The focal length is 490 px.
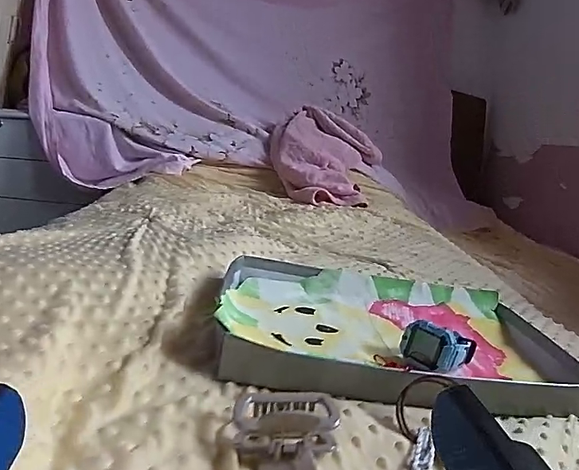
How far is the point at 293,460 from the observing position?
25.2cm

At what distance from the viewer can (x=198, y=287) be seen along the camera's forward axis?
0.507 meters

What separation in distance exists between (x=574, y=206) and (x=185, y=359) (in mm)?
1568

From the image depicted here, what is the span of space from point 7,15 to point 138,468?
1.626 meters

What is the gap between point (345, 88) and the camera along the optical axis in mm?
1877

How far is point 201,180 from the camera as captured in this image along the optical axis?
1.357m

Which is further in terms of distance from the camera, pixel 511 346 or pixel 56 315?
pixel 511 346

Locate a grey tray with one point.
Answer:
[301,381]

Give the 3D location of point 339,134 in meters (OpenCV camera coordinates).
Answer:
(0.169, -0.331, 1.597)

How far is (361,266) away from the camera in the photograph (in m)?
0.774

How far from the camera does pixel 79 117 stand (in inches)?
53.98

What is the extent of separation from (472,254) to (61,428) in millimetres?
1301

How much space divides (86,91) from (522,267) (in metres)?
1.395

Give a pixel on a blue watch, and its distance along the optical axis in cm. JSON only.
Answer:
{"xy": [436, 344], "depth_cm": 41.9}

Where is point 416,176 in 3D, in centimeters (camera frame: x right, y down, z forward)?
(50.7, -23.2, 190.4)

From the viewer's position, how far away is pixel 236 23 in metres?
1.757

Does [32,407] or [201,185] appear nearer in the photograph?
[32,407]

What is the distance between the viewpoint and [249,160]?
4.966 feet

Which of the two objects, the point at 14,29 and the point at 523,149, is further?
the point at 523,149
